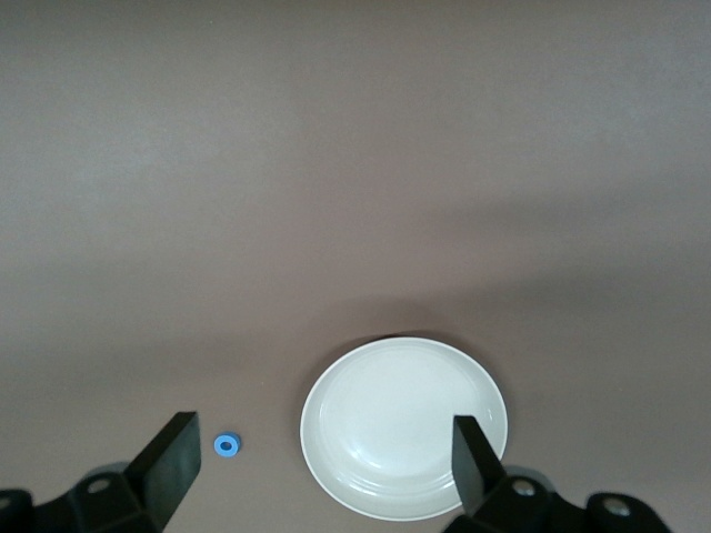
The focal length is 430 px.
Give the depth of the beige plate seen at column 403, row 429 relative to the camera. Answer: approximately 43.1 cm
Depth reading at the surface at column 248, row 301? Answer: approximately 40.8 cm
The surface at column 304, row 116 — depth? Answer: approximately 37.1 cm
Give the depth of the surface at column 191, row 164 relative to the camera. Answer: approximately 38.1 cm
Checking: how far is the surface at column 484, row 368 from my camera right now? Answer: approximately 41.8 cm
